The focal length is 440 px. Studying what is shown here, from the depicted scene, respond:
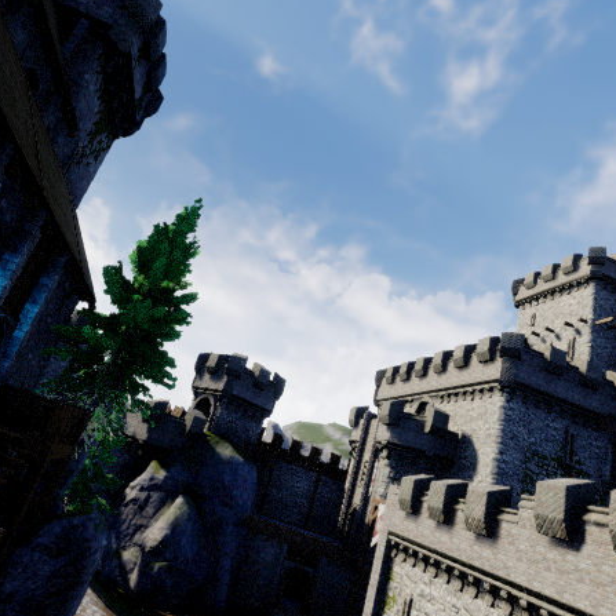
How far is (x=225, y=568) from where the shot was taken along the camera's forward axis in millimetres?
29518

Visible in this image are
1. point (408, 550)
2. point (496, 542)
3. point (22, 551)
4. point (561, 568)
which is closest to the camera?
point (22, 551)

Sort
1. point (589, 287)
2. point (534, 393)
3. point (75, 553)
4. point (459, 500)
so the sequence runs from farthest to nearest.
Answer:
point (589, 287), point (534, 393), point (459, 500), point (75, 553)

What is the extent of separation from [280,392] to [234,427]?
5395 millimetres

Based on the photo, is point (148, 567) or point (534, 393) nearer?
point (148, 567)

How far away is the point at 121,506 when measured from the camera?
96.7 feet

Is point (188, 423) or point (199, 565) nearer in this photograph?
point (199, 565)

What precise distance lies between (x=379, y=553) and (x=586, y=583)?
13809 mm

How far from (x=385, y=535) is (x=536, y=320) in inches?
1326

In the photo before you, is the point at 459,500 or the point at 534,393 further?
the point at 534,393

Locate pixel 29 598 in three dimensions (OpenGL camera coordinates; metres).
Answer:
(-8.02, -8.36, -11.88)

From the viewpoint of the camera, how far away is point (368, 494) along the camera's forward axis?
36.4m

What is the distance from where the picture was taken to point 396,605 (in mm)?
24682

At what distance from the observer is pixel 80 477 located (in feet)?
87.4

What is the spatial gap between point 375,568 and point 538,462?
13467 millimetres

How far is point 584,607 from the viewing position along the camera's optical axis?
15248 millimetres

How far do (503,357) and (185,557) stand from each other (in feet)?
84.1

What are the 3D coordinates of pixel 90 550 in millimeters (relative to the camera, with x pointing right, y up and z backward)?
(-7021, -7787, -13466)

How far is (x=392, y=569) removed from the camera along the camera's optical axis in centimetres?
2624

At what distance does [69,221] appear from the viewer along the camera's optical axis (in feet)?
51.2

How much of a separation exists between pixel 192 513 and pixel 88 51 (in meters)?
27.8

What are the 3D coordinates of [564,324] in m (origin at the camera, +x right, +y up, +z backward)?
(24.53, -1.63, -45.98)
